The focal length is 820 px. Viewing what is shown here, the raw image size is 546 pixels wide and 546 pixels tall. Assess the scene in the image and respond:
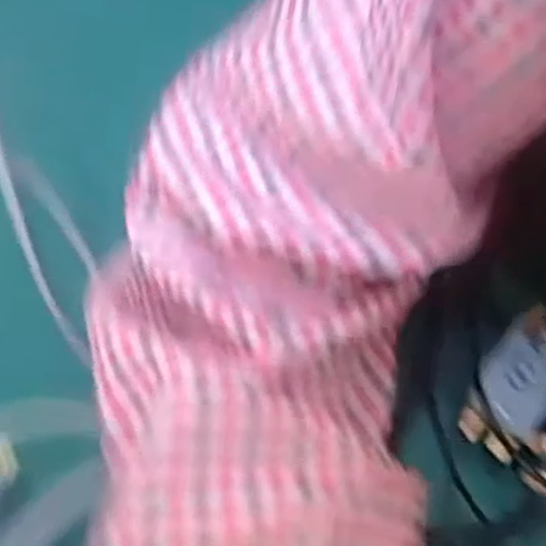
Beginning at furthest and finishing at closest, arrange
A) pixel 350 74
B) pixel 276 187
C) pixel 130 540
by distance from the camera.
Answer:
pixel 276 187, pixel 350 74, pixel 130 540

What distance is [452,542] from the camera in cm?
34.8

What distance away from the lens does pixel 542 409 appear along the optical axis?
332 mm

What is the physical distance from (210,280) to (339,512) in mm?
96

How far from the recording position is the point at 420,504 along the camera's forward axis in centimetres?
28.2

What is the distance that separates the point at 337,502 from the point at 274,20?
0.548 feet

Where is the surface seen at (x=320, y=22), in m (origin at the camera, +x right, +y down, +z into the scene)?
(0.016, -0.085, 0.279)

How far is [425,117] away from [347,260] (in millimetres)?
61

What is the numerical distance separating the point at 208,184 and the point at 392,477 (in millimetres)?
121

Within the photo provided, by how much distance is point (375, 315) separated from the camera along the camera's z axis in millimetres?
297

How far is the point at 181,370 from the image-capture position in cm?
25.9

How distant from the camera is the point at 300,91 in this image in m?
0.278

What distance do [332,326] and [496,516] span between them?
132 millimetres

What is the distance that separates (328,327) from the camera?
0.952 feet

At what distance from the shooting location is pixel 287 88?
0.281 m

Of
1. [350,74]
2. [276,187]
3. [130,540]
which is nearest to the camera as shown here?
[130,540]

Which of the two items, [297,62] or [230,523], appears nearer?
[230,523]

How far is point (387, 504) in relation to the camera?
27.2cm

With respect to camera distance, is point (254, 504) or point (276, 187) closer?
point (254, 504)

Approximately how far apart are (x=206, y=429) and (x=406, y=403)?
0.129 metres

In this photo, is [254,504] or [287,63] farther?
[287,63]

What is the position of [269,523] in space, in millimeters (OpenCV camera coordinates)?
(-1, 78, 253)

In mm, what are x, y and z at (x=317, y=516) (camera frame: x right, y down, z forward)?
(14, 76, 256)
